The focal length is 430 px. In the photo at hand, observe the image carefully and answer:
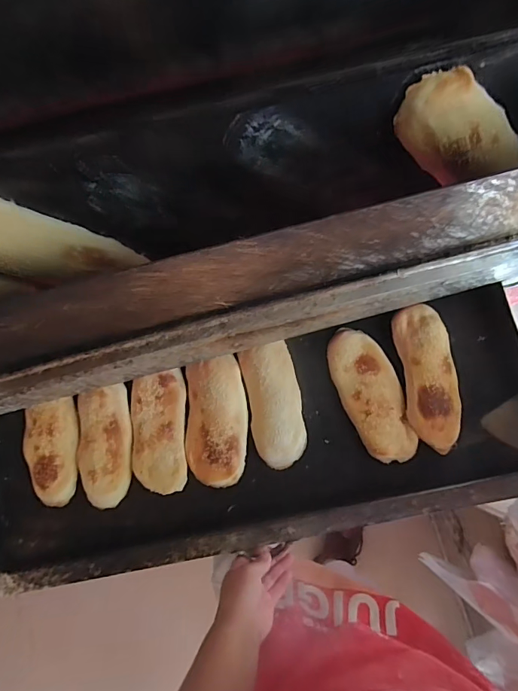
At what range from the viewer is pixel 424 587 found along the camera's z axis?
1061 millimetres

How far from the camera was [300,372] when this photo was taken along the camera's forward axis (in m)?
0.633

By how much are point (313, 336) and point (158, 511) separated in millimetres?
338

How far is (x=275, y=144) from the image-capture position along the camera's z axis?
0.384m

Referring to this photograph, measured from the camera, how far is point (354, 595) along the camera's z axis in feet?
2.043

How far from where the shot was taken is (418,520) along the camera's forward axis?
43.12 inches

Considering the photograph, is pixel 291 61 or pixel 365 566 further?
pixel 365 566

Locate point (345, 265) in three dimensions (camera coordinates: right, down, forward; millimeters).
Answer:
(93, -86, 459)

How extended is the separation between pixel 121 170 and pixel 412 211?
0.818 feet

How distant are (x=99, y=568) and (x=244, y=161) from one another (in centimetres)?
54.0

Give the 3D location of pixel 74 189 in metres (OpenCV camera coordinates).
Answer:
(-0.164, -0.139, 0.379)

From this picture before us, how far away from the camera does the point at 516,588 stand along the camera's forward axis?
0.634 meters

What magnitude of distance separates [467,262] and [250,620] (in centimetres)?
47.7

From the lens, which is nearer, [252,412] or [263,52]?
[263,52]

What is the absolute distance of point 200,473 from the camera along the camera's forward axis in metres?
0.608

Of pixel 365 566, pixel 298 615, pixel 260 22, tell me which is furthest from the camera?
pixel 365 566

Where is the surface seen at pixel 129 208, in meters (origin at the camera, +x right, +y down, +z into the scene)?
(-0.124, -0.131, 0.407)

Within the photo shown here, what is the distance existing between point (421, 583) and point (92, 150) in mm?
1176

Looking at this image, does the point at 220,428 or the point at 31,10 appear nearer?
the point at 31,10

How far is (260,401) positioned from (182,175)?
0.332 m

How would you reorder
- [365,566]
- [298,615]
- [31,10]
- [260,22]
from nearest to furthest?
[31,10], [260,22], [298,615], [365,566]

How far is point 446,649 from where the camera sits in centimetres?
56.3

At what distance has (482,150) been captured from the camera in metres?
0.400
